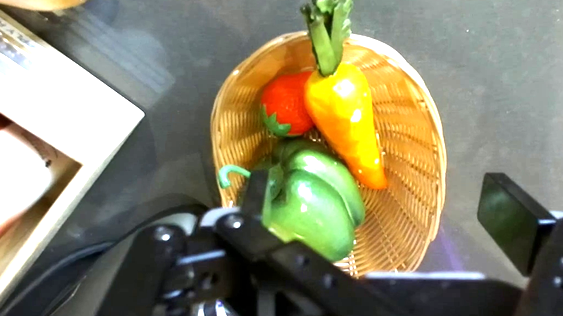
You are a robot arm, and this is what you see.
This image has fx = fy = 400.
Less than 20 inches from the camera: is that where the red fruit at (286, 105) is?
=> yep
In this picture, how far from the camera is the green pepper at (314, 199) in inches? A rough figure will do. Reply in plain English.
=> That's 10 inches.
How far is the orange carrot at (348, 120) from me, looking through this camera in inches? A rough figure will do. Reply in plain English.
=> 10 inches or so.
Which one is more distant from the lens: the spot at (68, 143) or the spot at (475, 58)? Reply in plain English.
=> Farther: the spot at (475, 58)
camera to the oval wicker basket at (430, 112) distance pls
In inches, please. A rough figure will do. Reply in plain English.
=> Its depth is about 10 inches.
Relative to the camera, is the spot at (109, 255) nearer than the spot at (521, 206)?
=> nope
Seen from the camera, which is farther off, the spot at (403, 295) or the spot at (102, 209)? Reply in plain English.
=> The spot at (102, 209).
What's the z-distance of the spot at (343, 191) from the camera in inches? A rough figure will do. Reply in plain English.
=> Its depth is about 11 inches.
